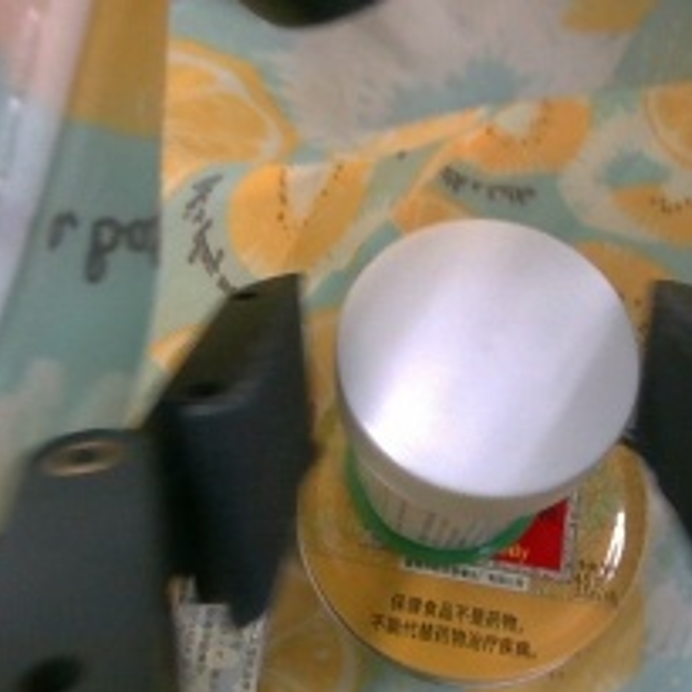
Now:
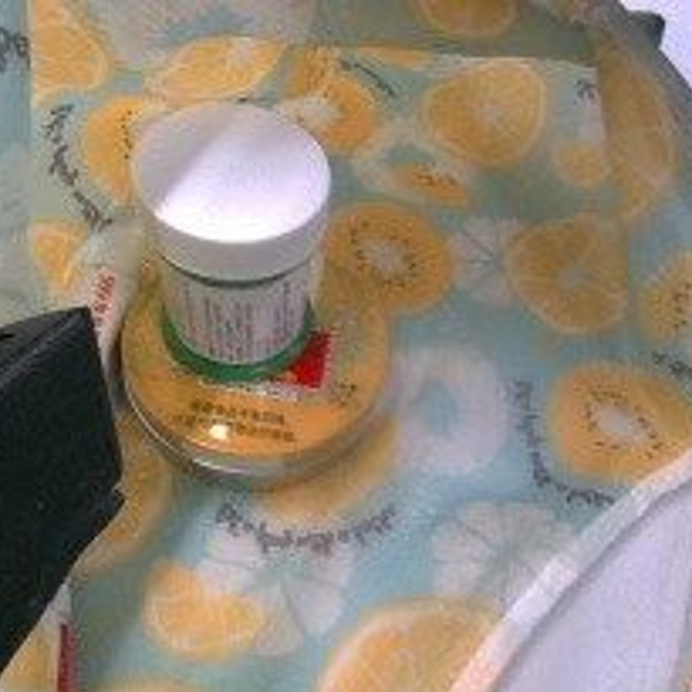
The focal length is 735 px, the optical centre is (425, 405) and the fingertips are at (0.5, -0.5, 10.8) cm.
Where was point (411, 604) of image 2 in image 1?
out of view
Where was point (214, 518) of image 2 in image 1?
out of view
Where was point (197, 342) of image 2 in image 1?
[403, 528]
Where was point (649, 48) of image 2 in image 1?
out of view
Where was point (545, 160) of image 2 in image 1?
out of view
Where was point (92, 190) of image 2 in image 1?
[240, 271]
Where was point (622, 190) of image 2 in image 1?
out of view
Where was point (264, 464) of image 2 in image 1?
[488, 675]
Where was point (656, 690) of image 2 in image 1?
out of view
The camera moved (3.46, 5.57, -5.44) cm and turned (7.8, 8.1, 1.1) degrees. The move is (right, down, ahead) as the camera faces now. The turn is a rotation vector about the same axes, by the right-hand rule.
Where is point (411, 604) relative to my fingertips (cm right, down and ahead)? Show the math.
Match in image 1: out of view, so can't triangulate
Depth ~ 19.0 cm
Right of the camera = (x - centre x) * depth / focal length = (411 - 425) * 19.0 / 735 = -0.4 cm
Down from the camera = (y - centre y) * depth / focal length = (604 - 405) * 19.0 / 735 = 5.1 cm
Offset = (right, down, depth) - fingertips = (-0.4, 5.1, 19.0) - (0.5, -0.5, 10.8) = (-0.9, 5.6, 8.2) cm
Would the fingertips close on that exact spot? no
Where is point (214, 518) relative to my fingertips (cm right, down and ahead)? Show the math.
Match in image 1: out of view, so can't triangulate
Depth ~ 19.4 cm
Right of the camera = (x - centre x) * depth / focal length = (214 - 425) * 19.4 / 735 = -5.6 cm
Down from the camera = (y - centre y) * depth / focal length = (518 - 405) * 19.4 / 735 = 3.0 cm
Offset = (right, down, depth) - fingertips = (-5.6, 3.0, 19.4) - (0.5, -0.5, 10.8) = (-6.1, 3.5, 8.6) cm
Would the fingertips close on that exact spot? no
